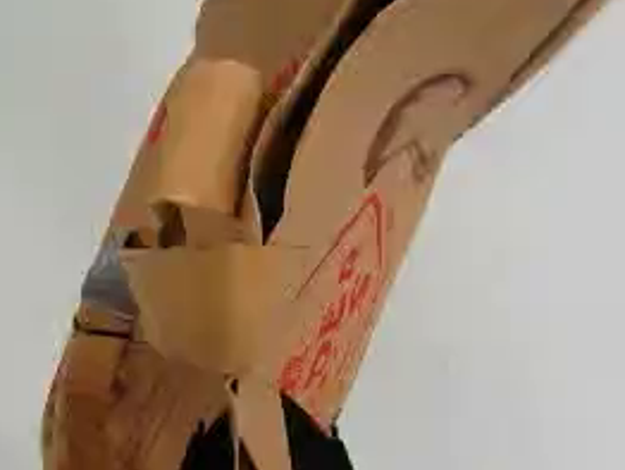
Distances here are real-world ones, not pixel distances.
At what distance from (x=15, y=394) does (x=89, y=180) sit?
0.31m

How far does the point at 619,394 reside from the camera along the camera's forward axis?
1.07m

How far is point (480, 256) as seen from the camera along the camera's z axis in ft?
3.27

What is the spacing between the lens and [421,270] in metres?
0.95

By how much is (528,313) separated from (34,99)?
85.1 centimetres

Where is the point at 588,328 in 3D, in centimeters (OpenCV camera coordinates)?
(49.8, 17.4, 106.3)

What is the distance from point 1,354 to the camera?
0.72m

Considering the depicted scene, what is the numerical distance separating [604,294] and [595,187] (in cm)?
19.5

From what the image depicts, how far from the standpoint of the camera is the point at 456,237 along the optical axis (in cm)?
98.4

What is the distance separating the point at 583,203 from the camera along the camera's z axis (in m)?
1.08

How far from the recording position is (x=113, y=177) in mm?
799

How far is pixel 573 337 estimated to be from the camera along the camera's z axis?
1050mm

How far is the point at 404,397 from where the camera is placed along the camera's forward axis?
3.019 ft

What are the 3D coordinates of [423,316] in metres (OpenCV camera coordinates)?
(0.181, 0.137, 0.948)

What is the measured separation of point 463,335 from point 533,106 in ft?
1.36

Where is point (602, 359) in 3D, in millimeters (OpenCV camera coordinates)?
(530, 232, 1068)
